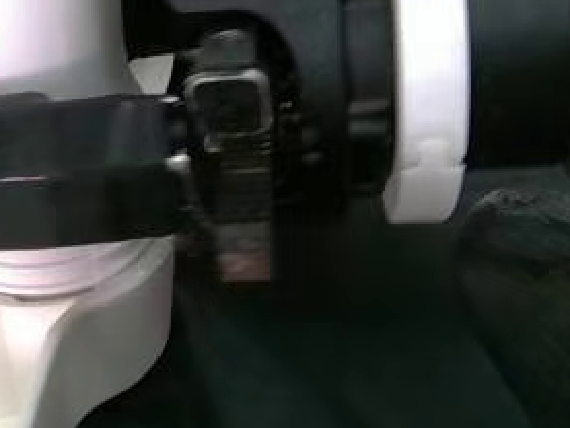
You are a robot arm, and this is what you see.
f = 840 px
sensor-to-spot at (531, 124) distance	13.4 cm.
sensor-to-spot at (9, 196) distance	12.5 cm.
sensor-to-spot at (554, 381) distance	8.7 cm.
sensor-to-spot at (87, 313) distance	16.5 cm.
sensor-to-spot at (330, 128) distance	13.0 cm.
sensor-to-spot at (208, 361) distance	20.8 cm.
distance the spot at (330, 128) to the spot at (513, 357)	4.7 cm.
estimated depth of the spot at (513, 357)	9.6 cm.
